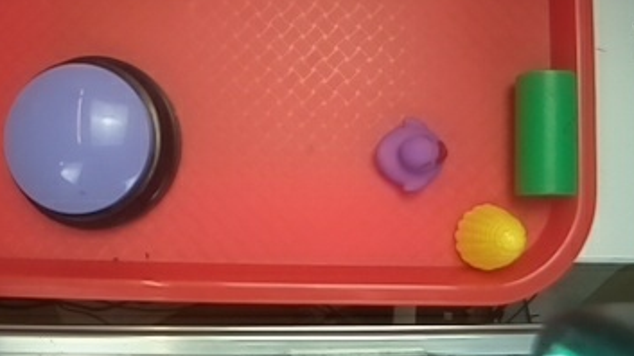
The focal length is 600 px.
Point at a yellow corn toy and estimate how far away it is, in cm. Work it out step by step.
Location: (491, 236)
Edges: (455, 237), (527, 237)
Apparent span = 527 − 455 = 72 px
Physical span ≈ 3.5 cm
Distance = focal length × physical span ÷ apparent span = 600 × 3.5 ÷ 72 = 29.2 cm
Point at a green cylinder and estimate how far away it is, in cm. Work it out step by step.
Location: (546, 133)
Edges: (546, 71), (546, 196)
Apparent span = 196 − 71 = 125 px
Physical span ≈ 6.1 cm
Distance = focal length × physical span ÷ apparent span = 600 × 6.1 ÷ 125 = 29.3 cm
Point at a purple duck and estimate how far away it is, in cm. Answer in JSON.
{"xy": [408, 151], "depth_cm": 28.6}
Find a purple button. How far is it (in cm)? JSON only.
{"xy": [85, 141], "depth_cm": 27.4}
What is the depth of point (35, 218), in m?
0.301
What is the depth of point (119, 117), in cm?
27.5
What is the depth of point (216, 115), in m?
0.306
